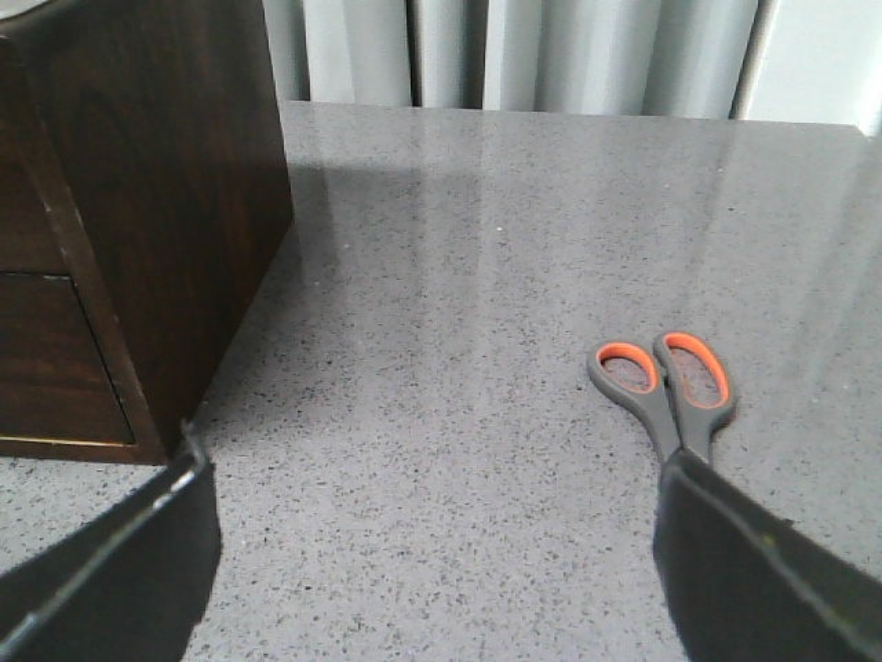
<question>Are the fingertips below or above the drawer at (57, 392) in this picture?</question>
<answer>below</answer>
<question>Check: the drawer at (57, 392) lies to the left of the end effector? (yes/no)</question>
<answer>yes</answer>
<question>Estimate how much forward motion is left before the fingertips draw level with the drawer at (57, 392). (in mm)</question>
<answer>183 millimeters</answer>
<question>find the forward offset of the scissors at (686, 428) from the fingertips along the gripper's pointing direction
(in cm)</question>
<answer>20.6 centimeters</answer>
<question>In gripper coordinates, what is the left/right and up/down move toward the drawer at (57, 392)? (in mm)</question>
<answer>176 millimeters to the left, 71 millimeters down</answer>
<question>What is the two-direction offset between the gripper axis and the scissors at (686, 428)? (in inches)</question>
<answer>5.0 inches to the right, 4.1 inches down</answer>
